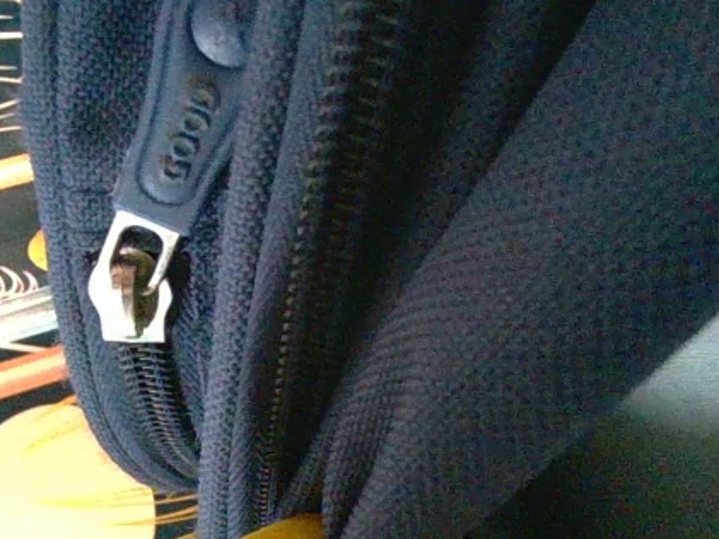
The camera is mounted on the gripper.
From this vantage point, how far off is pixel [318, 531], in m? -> 0.08 m
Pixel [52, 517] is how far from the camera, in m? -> 0.74 m
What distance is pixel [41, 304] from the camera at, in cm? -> 82 cm
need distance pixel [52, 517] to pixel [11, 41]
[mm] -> 528 mm
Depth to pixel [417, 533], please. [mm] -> 64 mm
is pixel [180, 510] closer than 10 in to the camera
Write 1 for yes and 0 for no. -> 0
